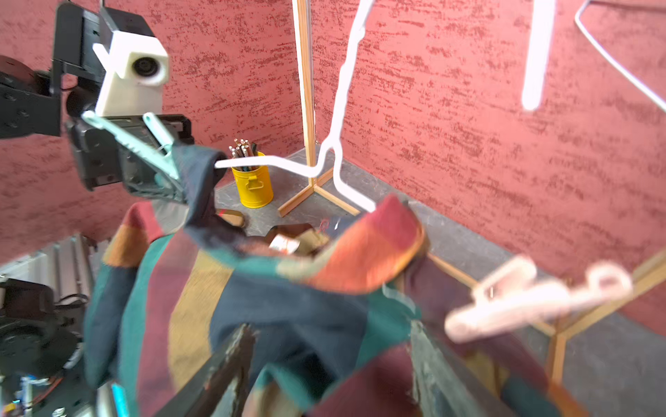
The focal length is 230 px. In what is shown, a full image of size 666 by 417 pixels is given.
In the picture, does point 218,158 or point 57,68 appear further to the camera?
point 57,68

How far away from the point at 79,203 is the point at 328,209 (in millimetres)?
602

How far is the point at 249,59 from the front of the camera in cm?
66.5

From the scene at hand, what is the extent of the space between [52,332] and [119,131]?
0.389 metres

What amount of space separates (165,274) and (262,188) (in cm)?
43.2

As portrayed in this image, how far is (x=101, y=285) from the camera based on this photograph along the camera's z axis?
0.680 feet

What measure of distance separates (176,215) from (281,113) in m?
0.672

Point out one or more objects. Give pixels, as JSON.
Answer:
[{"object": "pink clothespin", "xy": [533, 300]}]

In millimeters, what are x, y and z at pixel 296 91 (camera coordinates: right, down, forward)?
(-115, -368, 818)

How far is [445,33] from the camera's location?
46.0 centimetres

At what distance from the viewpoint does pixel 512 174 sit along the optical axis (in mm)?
481

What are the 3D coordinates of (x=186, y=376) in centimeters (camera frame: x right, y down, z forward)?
(-10.7, 12.1, 17.6)

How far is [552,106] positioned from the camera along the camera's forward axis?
392 mm

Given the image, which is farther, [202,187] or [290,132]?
[290,132]

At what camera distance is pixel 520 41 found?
0.386 meters

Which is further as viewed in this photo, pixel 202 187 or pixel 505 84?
pixel 505 84

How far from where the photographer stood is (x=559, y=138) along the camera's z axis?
0.402 meters

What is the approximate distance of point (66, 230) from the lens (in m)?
0.563
